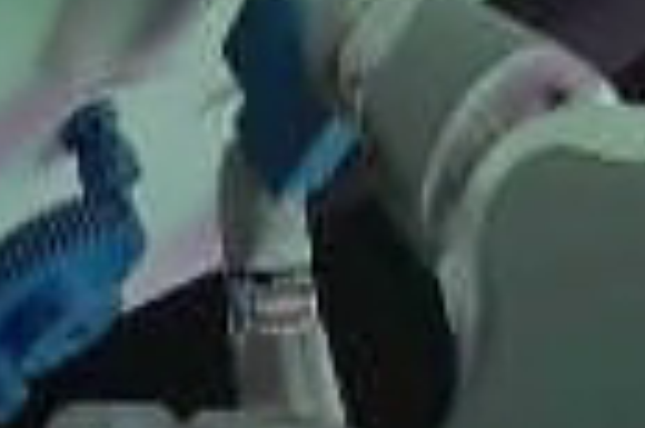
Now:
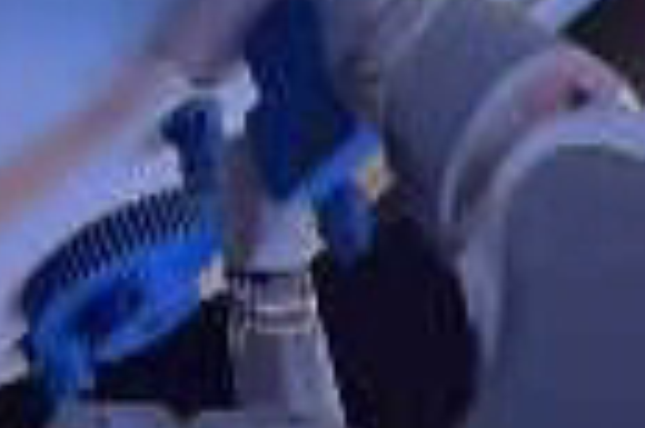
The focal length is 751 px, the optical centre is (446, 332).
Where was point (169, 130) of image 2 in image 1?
[67, 139]
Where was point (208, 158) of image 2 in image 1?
[114, 163]
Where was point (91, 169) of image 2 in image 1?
out of view
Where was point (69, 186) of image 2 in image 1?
out of view
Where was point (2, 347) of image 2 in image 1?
out of view
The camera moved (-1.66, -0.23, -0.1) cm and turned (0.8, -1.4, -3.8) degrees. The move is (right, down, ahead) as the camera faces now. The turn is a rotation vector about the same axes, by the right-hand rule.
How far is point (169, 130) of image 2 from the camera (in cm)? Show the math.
In image 1: (67, 139)
Lens distortion: too large to triangulate
Estimated depth ~ 15.4 cm
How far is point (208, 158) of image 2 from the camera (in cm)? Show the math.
In image 1: (114, 163)
Lens distortion: too large to triangulate
Estimated depth ~ 15.4 cm
